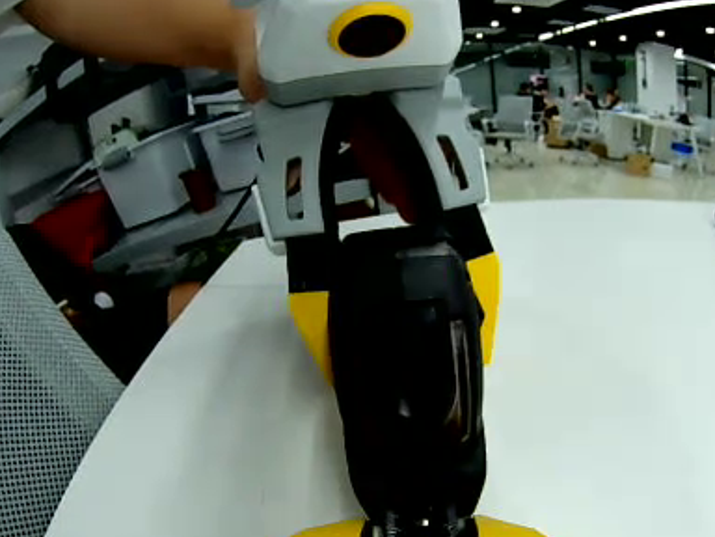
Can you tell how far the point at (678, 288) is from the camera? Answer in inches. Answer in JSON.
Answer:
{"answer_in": 8.9}
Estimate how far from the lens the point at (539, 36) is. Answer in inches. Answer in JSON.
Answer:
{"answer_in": 193.0}
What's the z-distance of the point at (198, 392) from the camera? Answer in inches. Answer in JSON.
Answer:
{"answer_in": 9.1}
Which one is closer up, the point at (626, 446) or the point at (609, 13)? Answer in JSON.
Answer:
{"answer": "point at (626, 446)"}
